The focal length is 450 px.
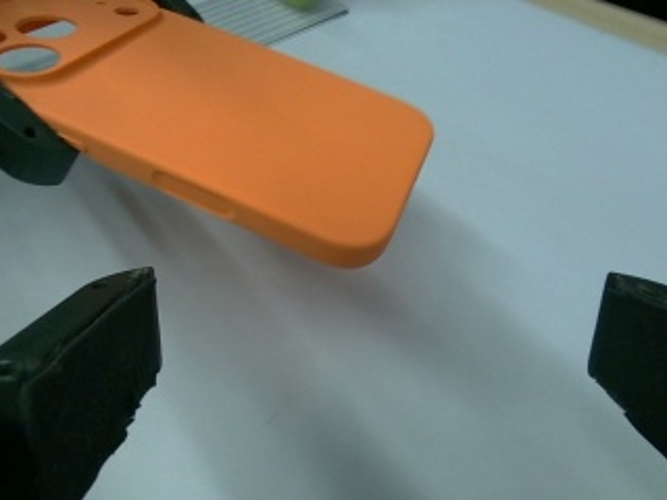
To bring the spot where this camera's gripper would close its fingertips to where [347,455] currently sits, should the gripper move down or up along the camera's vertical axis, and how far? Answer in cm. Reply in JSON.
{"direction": "down", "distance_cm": 6.4}

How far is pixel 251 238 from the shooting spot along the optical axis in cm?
21.7

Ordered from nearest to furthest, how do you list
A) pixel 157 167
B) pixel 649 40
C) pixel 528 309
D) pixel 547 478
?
1. pixel 157 167
2. pixel 547 478
3. pixel 528 309
4. pixel 649 40

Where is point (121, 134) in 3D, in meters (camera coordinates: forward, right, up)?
(0.125, -0.059, 0.032)

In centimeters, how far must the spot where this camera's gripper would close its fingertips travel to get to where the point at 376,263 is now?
9.5

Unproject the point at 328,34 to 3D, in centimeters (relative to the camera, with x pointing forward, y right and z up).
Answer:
(33.8, -0.4, 16.2)

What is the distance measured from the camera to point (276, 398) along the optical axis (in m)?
0.169

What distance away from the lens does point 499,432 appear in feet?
0.524

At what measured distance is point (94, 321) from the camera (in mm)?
63

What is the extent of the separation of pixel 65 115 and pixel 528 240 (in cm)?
19.0

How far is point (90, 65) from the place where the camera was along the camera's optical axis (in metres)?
0.143

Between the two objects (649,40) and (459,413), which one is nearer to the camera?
(459,413)

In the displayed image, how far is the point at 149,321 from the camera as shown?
7.7 cm

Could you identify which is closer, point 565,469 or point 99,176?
point 565,469

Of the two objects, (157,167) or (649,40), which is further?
(649,40)

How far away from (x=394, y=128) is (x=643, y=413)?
0.105m

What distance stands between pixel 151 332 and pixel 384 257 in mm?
142

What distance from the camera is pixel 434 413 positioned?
0.164m

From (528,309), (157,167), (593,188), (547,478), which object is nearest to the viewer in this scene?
(157,167)

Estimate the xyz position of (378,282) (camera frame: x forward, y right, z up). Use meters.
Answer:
(0.200, 0.020, -0.014)

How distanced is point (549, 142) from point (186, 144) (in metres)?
0.210

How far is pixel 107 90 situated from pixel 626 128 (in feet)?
0.890

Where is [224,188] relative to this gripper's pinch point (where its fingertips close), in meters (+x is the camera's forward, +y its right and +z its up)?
(0.008, -0.037, 0.023)

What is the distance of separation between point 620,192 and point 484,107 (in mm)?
92

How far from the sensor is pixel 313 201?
0.405ft

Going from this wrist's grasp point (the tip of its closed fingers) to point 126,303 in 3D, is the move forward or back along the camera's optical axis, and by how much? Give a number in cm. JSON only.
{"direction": "back", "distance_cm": 4.3}

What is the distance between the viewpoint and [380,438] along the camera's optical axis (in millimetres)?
159
